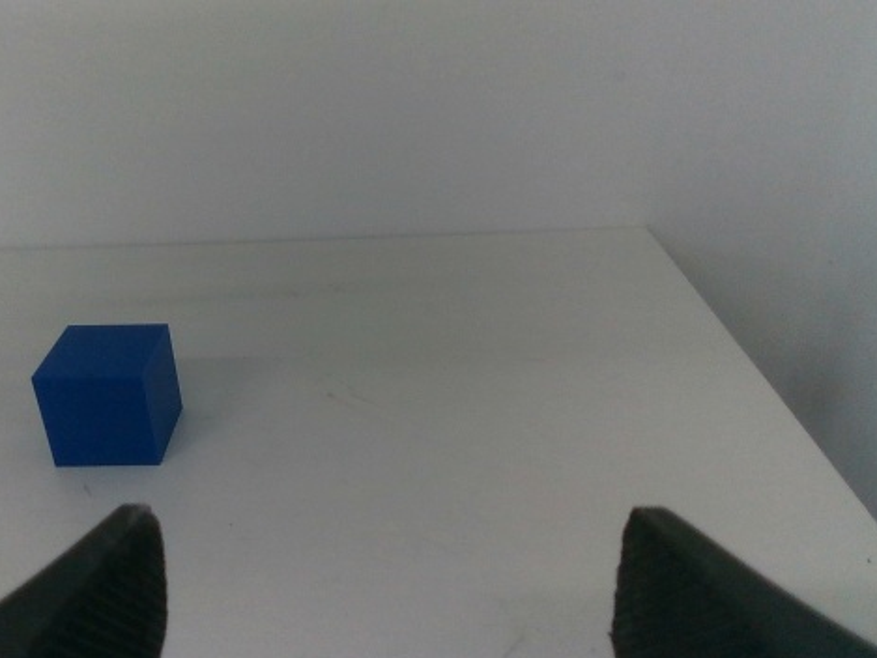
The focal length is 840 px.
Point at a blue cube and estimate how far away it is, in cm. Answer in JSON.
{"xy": [105, 380], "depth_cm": 38.7}
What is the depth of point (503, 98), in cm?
60.1
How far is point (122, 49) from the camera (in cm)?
58.9
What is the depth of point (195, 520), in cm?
37.6
